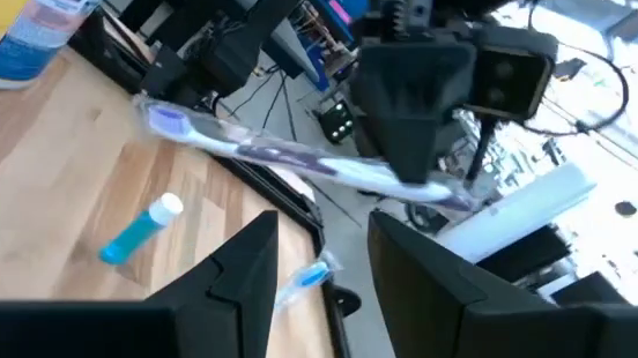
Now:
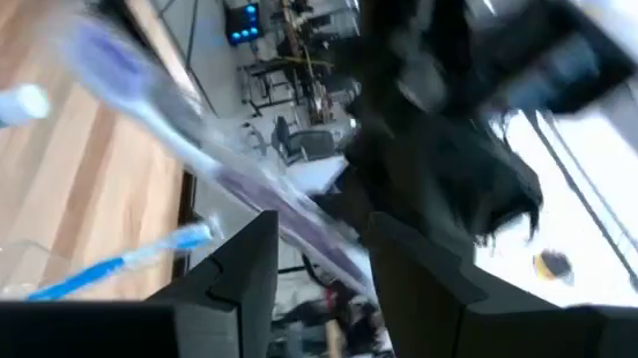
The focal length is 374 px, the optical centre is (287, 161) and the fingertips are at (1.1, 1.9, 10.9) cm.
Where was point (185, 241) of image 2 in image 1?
[308, 278]
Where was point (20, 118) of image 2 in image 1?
[169, 217]
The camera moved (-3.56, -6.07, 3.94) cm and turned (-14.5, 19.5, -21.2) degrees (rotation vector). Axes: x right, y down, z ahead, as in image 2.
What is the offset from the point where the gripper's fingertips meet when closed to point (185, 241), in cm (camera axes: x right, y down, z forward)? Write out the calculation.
Same point in image 1: (308, 278)
Lens distortion: small
With the camera's turn undone = (308, 278) rotated by (14.5, -19.5, 21.2) degrees = (154, 160)
Shift in y = 160 - 241 = -81 px
Pixels from centre = 160 - 161 = -1 px
Depth = (focal length × move down - pixels from centre × move ahead) / shift = (374 × (-6.07) - (-1) × 3.94) / (-81) = (-2270.18 - (-3.94)) / (-81) = -2266.24 / (-81) = 28.0 cm
Right of the camera = (x - centre x) × depth / focal length = (185 - 287) × 28.0 / 374 = -7.6 cm
Down from the camera = (y - centre y) × depth / focal length = (241 - 161) × 28.0 / 374 = 6.0 cm
From the fingertips = (right, down, depth) - fingertips = (-7.6, 6.0, 28.0) - (1.1, 1.9, 10.9) = (-8.7, 4.1, 17.1) cm
Is that point where the fingertips would close? no
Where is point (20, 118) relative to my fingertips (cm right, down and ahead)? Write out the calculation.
Same point in image 1: (169, 217)
Lens distortion: small
With the camera's turn undone = (169, 217) rotated by (14.5, -19.5, 21.2) degrees = (9, 41)
Shift in y = 41 - 118 = -77 px
Pixels from centre = 41 - 161 = -120 px
Depth = (focal length × move down - pixels from centre × move ahead) / shift = (374 × (-6.07) - (-120) × 3.94) / (-77) = (-2270.18 - (-472.8)) / (-77) = -1797.38 / (-77) = 23.3 cm
Right of the camera ≈ -16.8 cm
Down from the camera ≈ -2.8 cm
From the fingertips = (right, down, depth) - fingertips = (-16.8, -2.8, 23.3) - (1.1, 1.9, 10.9) = (-17.9, -4.7, 12.4) cm
Is that point where the fingertips would close? no
